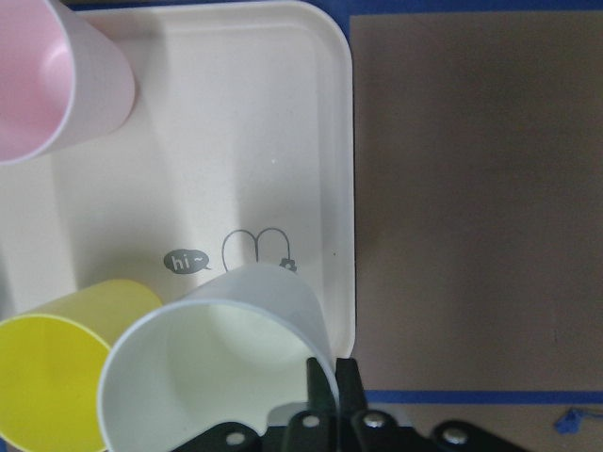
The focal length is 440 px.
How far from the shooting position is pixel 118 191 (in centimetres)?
26.2

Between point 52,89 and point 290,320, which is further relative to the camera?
point 52,89

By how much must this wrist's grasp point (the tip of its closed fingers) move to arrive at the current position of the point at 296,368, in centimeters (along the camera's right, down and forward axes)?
(-1.6, 0.9, 4.6)

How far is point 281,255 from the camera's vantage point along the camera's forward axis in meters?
0.269

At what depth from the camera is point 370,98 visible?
24.7 centimetres

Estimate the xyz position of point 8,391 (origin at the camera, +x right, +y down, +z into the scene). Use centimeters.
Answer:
(-14.6, 8.1, 21.5)

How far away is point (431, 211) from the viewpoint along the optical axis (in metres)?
0.261

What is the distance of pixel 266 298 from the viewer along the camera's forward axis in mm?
157

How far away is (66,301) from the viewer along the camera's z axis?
8.45 inches

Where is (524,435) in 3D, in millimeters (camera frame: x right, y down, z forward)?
(149, 140, 294)

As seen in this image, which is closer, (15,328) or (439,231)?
(15,328)

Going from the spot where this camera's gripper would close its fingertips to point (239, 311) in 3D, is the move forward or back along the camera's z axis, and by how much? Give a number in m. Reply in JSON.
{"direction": "forward", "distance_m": 0.052}

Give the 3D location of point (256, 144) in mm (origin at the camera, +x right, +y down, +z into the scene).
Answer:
(-27, -48, 253)

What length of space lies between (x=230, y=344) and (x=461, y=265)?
0.482 feet

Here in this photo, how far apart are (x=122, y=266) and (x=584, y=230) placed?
0.928 ft

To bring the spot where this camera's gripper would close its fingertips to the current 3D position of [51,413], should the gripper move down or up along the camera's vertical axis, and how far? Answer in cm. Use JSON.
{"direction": "down", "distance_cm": 3.9}

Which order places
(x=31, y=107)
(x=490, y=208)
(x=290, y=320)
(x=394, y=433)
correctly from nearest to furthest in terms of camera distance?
(x=394, y=433) < (x=290, y=320) < (x=31, y=107) < (x=490, y=208)

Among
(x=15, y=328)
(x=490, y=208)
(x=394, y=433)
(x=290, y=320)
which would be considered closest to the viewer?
(x=394, y=433)

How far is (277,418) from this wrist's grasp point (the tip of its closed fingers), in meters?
0.038

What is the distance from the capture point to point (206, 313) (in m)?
0.209

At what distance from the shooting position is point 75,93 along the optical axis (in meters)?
0.170

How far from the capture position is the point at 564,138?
0.817 ft

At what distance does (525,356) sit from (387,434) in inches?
8.41

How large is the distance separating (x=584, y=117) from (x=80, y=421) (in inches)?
12.61

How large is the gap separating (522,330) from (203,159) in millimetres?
224

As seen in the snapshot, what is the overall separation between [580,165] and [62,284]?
0.323 meters
